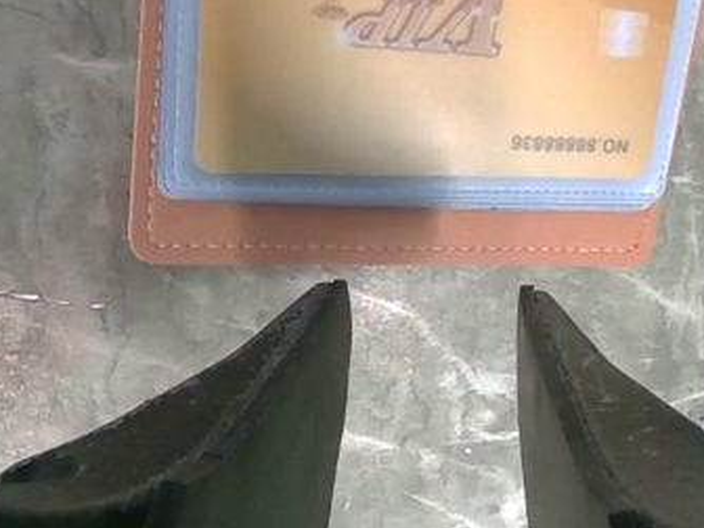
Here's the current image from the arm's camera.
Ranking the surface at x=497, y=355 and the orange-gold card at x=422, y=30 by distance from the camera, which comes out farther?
the surface at x=497, y=355
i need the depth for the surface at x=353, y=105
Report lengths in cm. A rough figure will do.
~15cm
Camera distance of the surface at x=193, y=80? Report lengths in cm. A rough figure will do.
~14cm
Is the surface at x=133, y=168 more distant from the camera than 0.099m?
yes
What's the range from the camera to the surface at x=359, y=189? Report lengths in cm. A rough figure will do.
~16cm
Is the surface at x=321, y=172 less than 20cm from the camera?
yes
